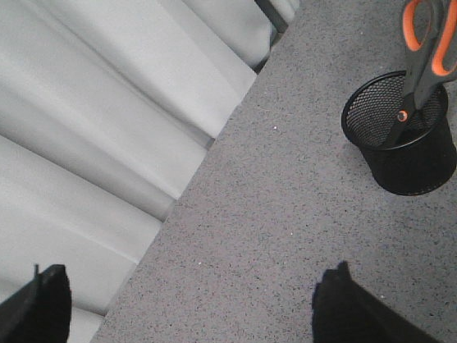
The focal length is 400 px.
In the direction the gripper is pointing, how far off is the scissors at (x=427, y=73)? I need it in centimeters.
25.2 cm.
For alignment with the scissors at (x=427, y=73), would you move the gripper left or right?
I'm going with right.
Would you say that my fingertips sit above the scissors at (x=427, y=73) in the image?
No.
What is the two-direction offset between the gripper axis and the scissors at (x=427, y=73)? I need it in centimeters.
Move 19.8 cm to the right and 3.6 cm up.
